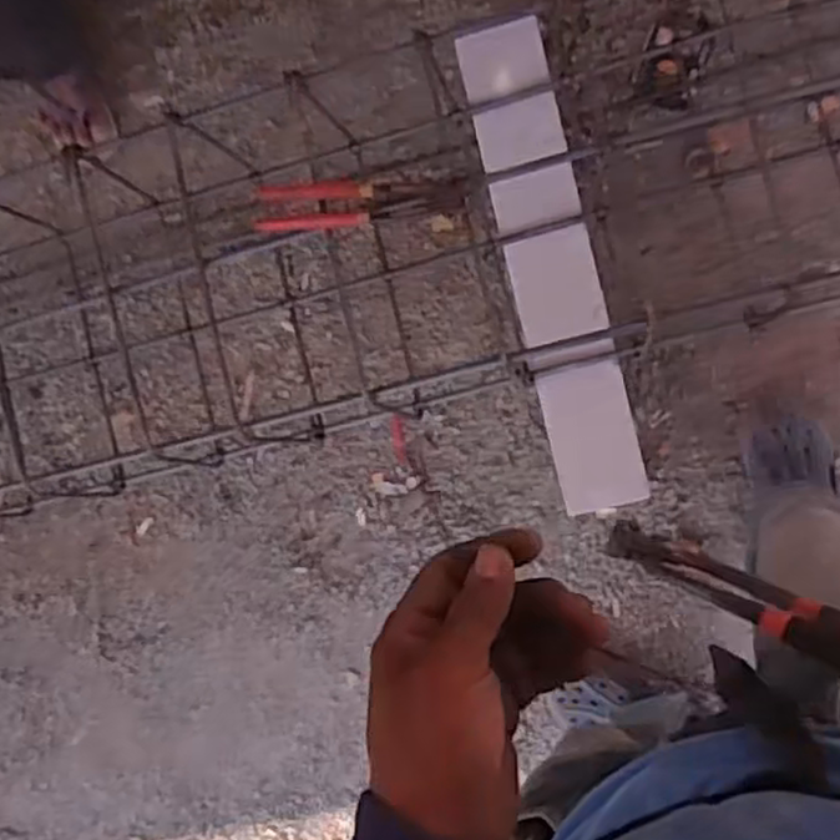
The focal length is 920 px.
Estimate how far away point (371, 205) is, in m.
0.873
